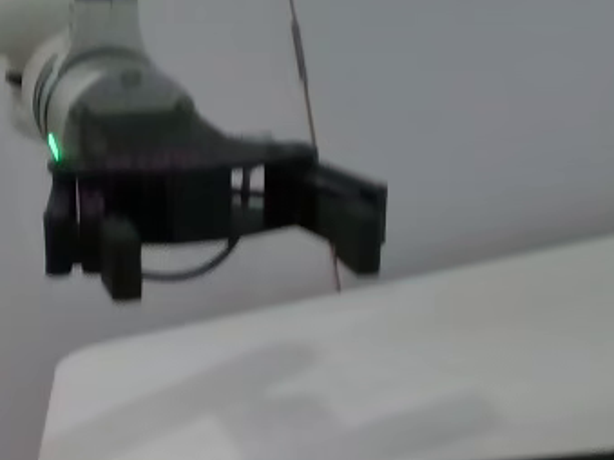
Along the viewing direction, how far away is pixel (480,212)? Approximately 81.7cm.
Estimate depth: pixel (294,395). About 66.4cm.
Which is closer to where the photo was taken from, pixel (250,440) or pixel (361,345)? Pretty sure it's pixel (250,440).
